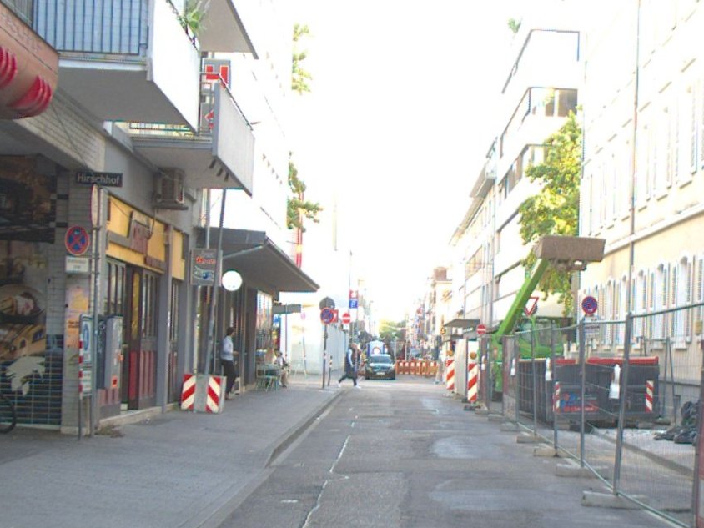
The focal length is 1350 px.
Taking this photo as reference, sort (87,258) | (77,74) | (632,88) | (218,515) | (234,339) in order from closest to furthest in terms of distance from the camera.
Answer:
(218,515) < (77,74) < (87,258) < (234,339) < (632,88)

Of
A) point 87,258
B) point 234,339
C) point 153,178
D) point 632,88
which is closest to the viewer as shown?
point 87,258

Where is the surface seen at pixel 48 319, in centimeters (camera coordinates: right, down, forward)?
(-455, 80, 2050)

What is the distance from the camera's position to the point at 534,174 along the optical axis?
71.5m

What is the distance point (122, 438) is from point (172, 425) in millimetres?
3026

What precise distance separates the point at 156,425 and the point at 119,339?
242cm

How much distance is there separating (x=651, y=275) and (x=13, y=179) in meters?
21.7

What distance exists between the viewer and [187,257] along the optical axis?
2939 cm

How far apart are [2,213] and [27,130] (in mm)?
4013

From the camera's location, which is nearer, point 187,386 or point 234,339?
point 187,386

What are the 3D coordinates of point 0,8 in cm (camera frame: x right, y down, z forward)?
(-341, -235, 1344)

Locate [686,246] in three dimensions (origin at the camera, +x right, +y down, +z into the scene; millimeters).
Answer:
(8292, -420, 33117)

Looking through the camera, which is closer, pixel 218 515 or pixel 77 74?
pixel 218 515

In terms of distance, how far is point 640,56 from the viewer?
40321 mm

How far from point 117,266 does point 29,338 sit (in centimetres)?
331

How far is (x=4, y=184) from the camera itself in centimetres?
2062

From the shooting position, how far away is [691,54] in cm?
3291

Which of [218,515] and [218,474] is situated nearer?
[218,515]

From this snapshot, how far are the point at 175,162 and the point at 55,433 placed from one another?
6.32m

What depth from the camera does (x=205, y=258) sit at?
29670 mm

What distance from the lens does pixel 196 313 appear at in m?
30.2

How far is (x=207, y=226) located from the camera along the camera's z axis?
30316 millimetres

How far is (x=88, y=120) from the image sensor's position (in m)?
19.6
